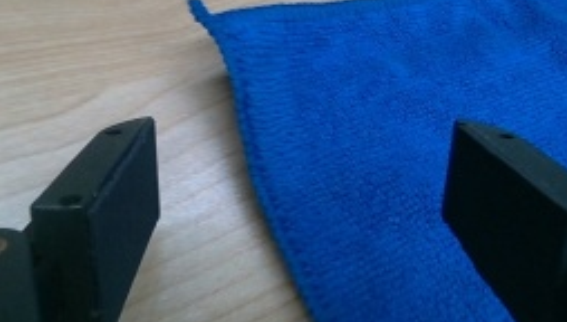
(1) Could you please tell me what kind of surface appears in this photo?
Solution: It is a light surface with a wood-grain look.
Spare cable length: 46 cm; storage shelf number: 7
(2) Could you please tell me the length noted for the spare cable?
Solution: The spare cable is noted as 46 cm long.
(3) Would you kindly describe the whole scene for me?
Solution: A bright blue, textured cloth lies on a light wood-grain surface, covering much of the right side of the view. Dark gripper fingers reach in from the left and right edges of the picture.
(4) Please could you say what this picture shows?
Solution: The picture shows a blue cloth on a light wood-grain surface, seen between two dark gripper fingers.
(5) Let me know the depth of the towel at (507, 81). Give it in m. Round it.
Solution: 0.17
